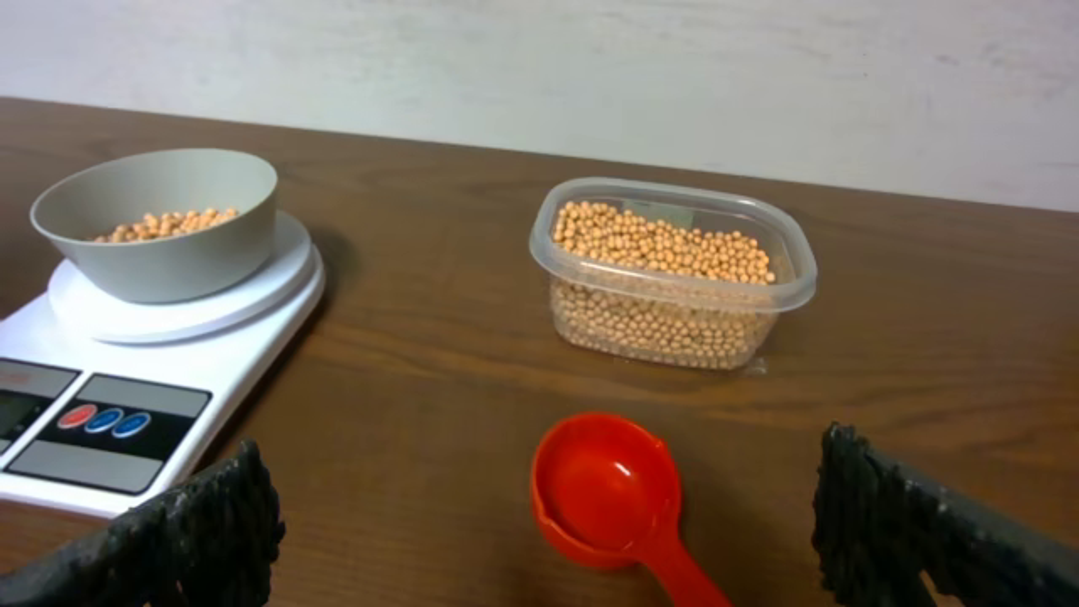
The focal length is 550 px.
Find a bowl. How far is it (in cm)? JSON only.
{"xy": [162, 270], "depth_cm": 27.7}
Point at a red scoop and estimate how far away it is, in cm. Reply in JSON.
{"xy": [604, 472], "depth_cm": 26.1}
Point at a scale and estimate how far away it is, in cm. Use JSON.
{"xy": [128, 376], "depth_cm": 27.6}
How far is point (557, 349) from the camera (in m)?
0.341
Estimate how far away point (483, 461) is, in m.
0.273
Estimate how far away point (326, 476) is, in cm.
26.1
